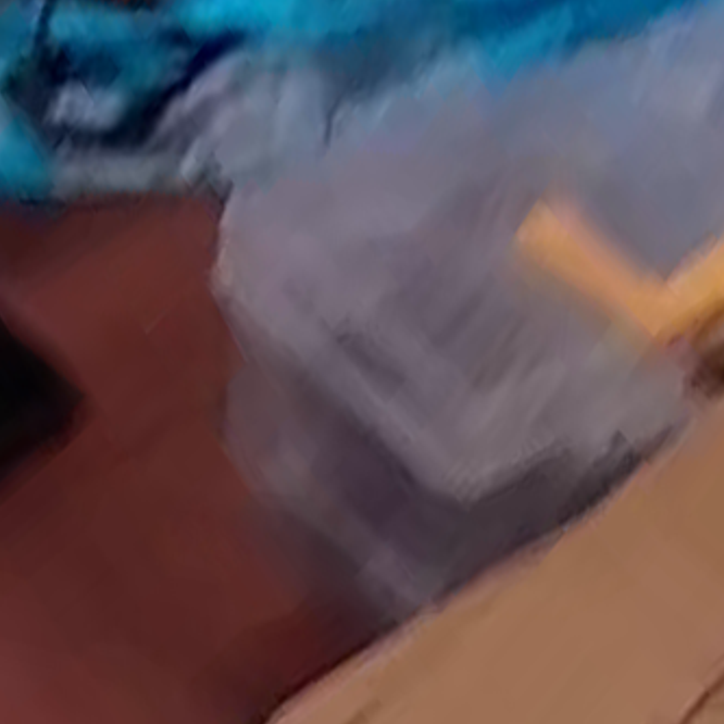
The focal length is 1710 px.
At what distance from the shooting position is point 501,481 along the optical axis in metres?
0.386

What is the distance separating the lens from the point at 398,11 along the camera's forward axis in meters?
0.621

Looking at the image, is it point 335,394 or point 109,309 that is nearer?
point 335,394

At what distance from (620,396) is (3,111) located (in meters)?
0.272

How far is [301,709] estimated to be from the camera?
0.340 m

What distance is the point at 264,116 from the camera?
0.584 m

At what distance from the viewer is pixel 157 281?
550mm

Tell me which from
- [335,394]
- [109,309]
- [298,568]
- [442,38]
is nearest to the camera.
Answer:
[335,394]

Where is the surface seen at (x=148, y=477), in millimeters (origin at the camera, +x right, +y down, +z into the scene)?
(-61, 33, 489)

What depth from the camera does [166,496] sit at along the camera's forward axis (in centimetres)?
48.6

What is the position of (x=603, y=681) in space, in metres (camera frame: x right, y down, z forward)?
(0.047, 0.062, 0.331)

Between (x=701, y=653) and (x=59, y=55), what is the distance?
1.110ft

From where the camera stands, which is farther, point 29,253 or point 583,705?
point 29,253

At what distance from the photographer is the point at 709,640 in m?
0.337

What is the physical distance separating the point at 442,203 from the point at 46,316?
13.6 centimetres

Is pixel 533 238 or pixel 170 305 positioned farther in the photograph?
pixel 170 305

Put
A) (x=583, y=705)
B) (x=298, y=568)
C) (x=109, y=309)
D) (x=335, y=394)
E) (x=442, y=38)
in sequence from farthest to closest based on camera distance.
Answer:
(x=442, y=38)
(x=109, y=309)
(x=298, y=568)
(x=335, y=394)
(x=583, y=705)

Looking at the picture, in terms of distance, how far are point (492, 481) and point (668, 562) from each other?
0.166 feet

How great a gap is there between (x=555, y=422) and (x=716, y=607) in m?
0.068

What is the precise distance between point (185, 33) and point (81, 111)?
0.162ft

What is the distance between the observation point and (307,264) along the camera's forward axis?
1.445 ft

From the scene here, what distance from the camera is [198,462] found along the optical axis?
0.496m

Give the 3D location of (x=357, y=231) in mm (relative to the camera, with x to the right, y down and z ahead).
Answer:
(-1, -34, 451)
